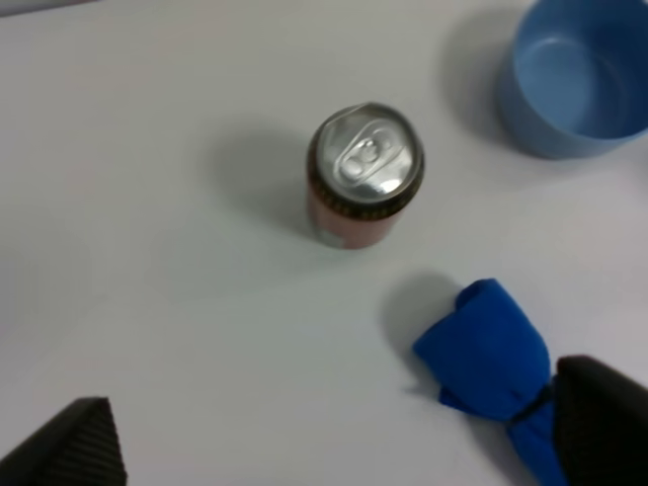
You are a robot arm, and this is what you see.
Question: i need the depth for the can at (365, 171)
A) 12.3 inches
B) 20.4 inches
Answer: A)

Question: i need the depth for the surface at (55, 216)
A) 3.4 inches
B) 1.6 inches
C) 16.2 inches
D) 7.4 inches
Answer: C)

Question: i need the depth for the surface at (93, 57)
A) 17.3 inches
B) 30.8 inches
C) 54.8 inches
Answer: A)

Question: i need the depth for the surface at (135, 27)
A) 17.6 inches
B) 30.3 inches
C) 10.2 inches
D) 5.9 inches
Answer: A)

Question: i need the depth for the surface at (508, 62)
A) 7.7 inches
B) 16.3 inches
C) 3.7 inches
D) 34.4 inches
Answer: B)

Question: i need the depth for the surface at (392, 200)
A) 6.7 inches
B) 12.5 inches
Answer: B)

